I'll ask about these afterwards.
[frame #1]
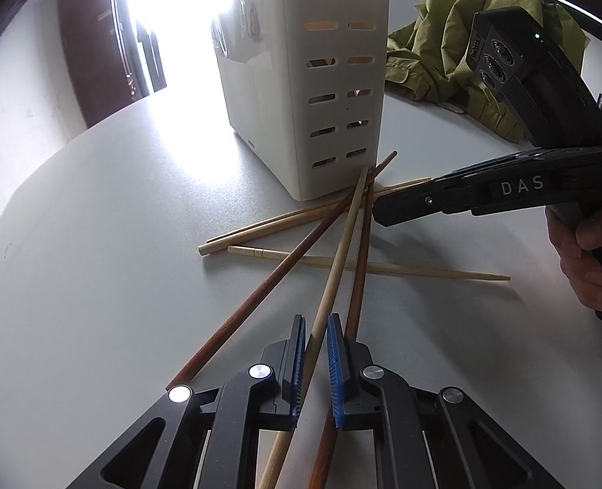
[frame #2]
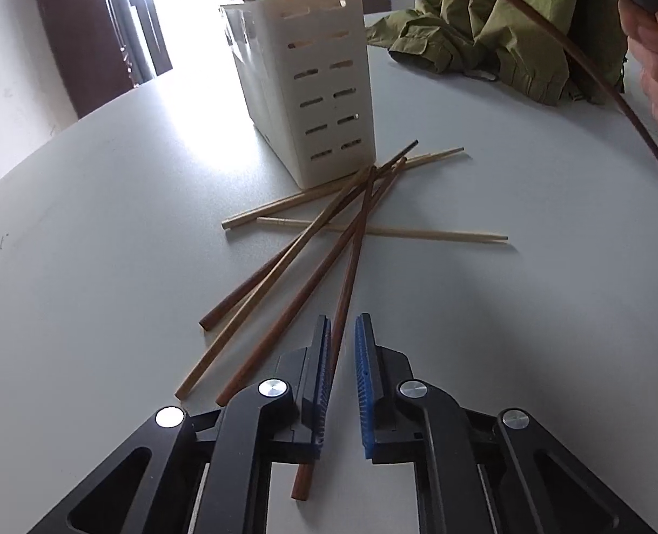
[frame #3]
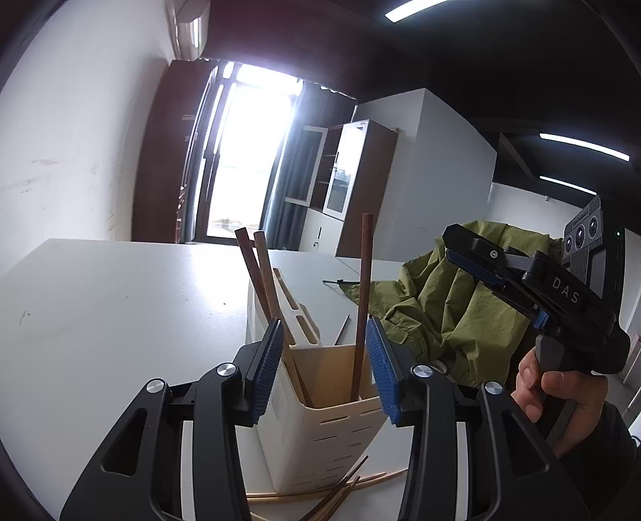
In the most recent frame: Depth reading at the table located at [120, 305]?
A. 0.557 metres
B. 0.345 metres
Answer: B
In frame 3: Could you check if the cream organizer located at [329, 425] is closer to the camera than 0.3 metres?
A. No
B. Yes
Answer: B
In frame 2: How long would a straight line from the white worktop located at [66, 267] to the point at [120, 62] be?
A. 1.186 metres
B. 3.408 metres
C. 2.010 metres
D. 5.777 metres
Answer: C
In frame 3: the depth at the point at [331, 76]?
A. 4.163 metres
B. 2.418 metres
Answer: B
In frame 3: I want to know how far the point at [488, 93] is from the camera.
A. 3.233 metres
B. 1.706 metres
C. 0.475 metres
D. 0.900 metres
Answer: B
